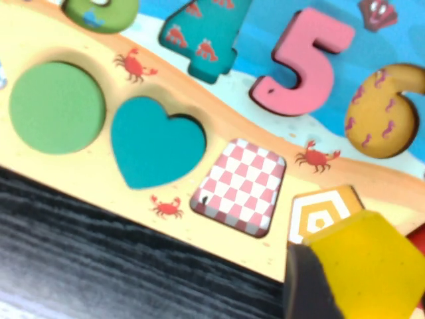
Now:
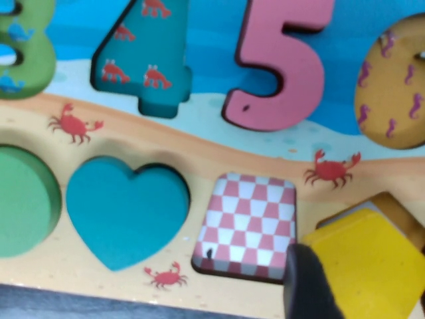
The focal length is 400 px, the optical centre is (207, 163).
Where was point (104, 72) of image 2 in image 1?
[169, 33]
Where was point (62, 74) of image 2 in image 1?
[139, 24]
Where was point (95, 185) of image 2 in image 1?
[139, 116]
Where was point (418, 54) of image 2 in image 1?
[400, 92]
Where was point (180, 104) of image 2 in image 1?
[220, 75]
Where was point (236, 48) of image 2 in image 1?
[275, 47]
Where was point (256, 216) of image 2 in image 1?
[249, 180]
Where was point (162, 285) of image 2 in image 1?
[161, 213]
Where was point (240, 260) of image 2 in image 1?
[227, 211]
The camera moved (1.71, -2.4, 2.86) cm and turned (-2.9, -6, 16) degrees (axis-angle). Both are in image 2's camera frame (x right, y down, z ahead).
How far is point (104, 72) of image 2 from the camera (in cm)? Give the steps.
Same point in image 1: (169, 33)
Lens distortion: small
Corrected for the turn = (169, 33) rotated by (2.9, 6, -16) degrees = (173, 22)
Disparity in x = 173 − 104 = 69 px
Pixels from centre = 173 − 207 = -34 px
Depth = (focal length × move right − pixels from centre × move ahead) / disparity = (400 × 1.71 − (-34) × 2.86) / 69 = (684 − (-97.24)) / 69 = 781.24 / 69 = 11.3 cm
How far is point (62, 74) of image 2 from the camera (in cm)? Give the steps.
Same point in image 1: (139, 24)
Lens distortion: small
Corrected for the turn = (139, 24) rotated by (2.9, 6, -16) degrees = (142, 22)
Disparity in x = 142 − 62 = 80 px
Pixels from centre = 142 − 207 = -65 px
Depth = (focal length × move right − pixels from centre × move ahead) / disparity = (400 × 1.71 − (-65) × 2.86) / 80 = (684 − (-185.9)) / 80 = 869.9 / 80 = 10.9 cm
